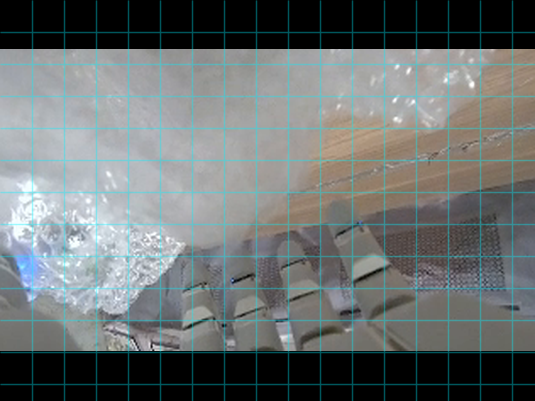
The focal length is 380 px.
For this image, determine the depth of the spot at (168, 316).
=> 33.2 in.
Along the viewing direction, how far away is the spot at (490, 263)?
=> 21.4 in.
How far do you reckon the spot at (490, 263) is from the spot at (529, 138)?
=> 8.6 in.
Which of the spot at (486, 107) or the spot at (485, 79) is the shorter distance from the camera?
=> The spot at (485, 79).
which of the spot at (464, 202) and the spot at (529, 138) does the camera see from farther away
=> The spot at (464, 202).
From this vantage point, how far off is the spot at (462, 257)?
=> 22.1 in.
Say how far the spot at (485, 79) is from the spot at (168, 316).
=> 29.9 in.
